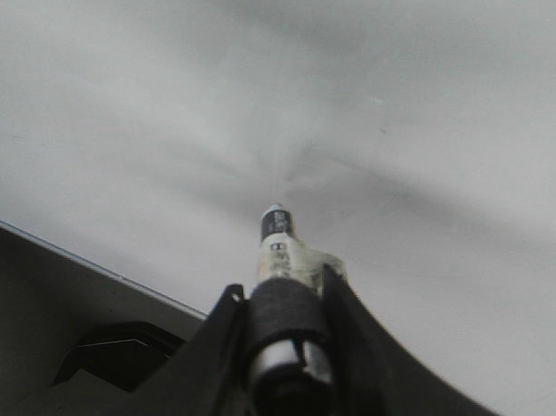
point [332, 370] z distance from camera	76 mm
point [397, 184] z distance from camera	203 mm
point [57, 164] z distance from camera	317 mm
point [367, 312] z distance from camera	91 mm
